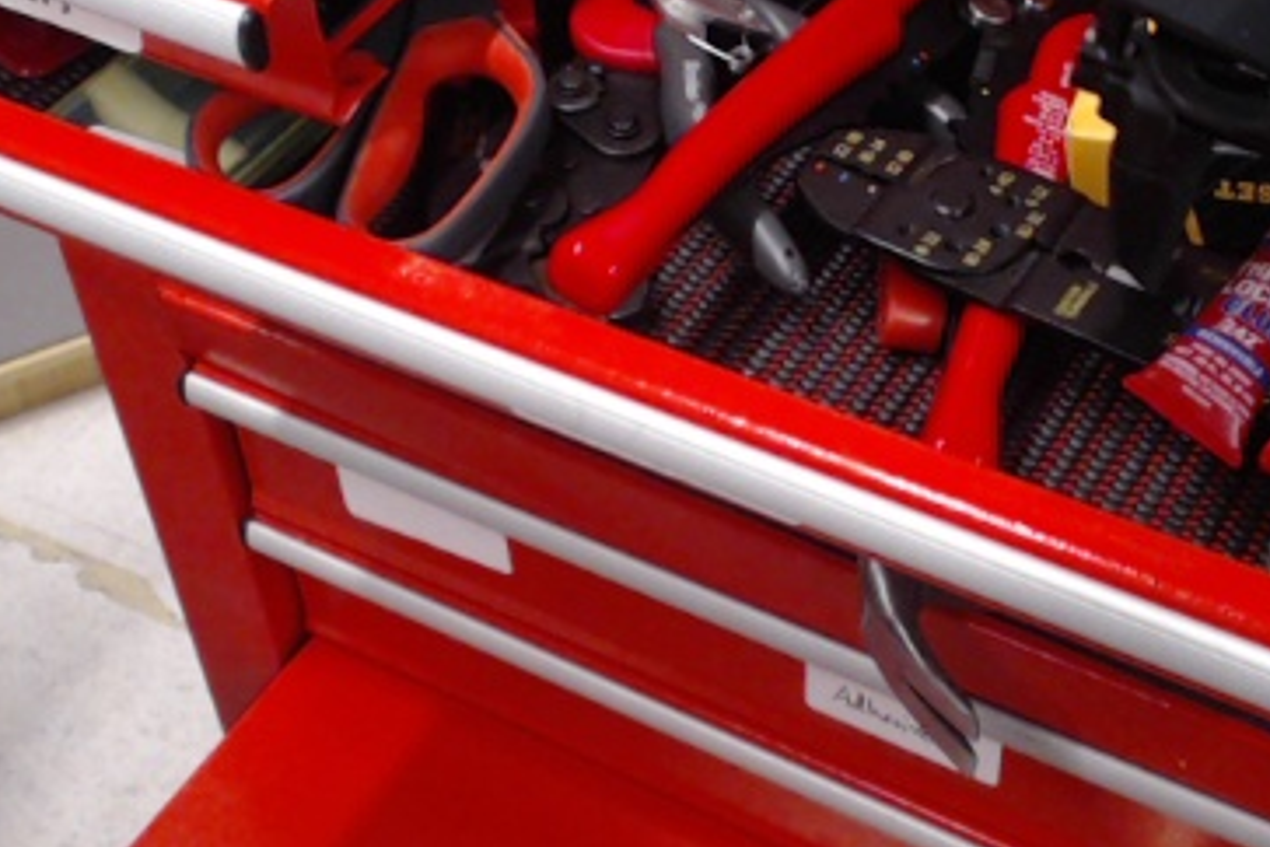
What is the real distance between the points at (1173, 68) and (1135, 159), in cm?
1.9
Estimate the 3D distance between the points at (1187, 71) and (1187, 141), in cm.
1.3
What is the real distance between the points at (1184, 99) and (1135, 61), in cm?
1.4
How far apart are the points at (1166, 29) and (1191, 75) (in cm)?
1.0
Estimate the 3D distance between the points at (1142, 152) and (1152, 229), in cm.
2.0
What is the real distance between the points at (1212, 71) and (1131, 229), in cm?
3.5
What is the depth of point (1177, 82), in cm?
38.0
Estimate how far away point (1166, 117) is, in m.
0.38
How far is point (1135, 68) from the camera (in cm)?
38.8
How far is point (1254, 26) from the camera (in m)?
0.37
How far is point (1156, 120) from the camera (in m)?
0.38
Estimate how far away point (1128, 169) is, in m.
0.39
